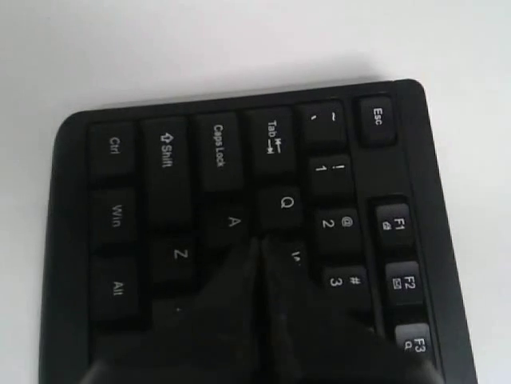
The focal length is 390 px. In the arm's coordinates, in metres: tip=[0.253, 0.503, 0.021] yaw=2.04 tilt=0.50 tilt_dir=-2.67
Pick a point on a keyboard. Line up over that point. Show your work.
Keyboard: pixel (163, 152)
Spot straight below the gripper: (256, 275)
Error right in the picture ~ -0.035 m
Error up in the picture ~ 0.044 m
Picture right, in the arm's axes = (cos(yaw), sin(yaw)) = (cos(2.04), sin(2.04)) = (-0.452, 0.892)
Picture up, in the arm's axes = (-sin(yaw), cos(yaw)) = (-0.892, -0.452)
Move = error right * picture right + error up * picture up = -0.035 * (-0.452, 0.892) + 0.044 * (-0.892, -0.452) = (-0.023, -0.051) m
New position = tip + move = (0.253, 0.503) + (-0.023, -0.051) = (0.230, 0.452) m
Length of the move = sqrt((-0.023)**2 + (-0.051)**2) = 0.056 m
Already lined up (within 0.02 m)? 0.056 >= 0.02, so no
